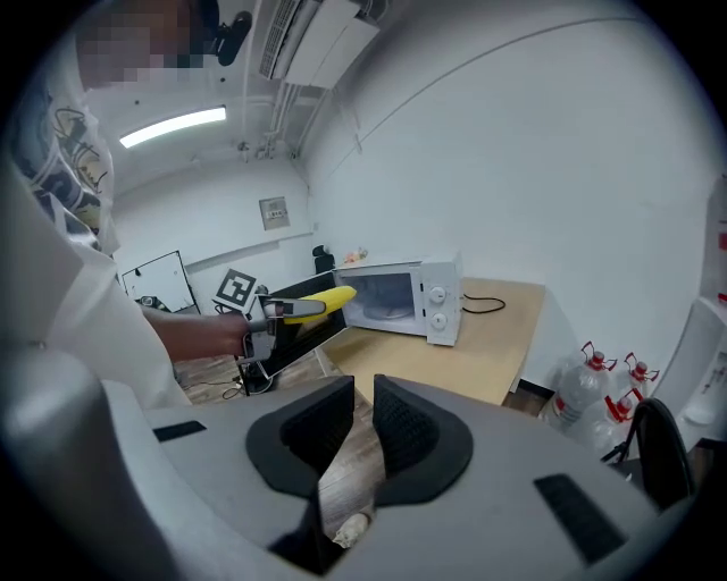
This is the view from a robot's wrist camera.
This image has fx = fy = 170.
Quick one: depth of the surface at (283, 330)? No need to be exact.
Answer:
1ft
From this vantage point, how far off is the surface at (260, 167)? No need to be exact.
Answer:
8ft
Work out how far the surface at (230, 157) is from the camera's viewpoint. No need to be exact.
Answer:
7ft
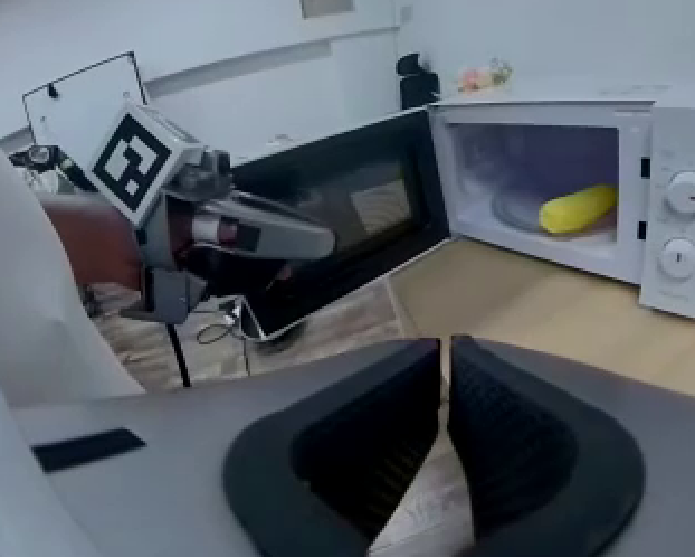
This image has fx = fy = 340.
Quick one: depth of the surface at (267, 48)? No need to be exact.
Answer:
8ft
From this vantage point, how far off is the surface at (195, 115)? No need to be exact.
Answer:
9ft
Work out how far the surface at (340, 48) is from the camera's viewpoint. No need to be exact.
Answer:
8ft
